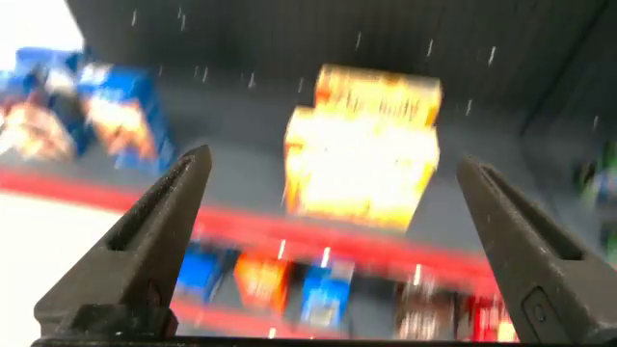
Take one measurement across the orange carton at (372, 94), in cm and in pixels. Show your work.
Actual span ~ 17.4 cm
Edges: (316, 86), (440, 104)
Span in the image = sqrt((440 - 316)**2 + (104 - 86)**2) = 125 px
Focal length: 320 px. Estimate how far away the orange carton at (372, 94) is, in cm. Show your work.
Distance = focal length * actual span / span in the image = 320 * 17.4 / 125 = 44.5 cm
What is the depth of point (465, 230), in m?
0.437
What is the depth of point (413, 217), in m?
0.450
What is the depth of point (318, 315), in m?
0.735
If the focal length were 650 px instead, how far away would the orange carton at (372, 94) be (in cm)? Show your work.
Distance = focal length * actual span / span in the image = 650 * 17.4 / 125 = 90.5 cm
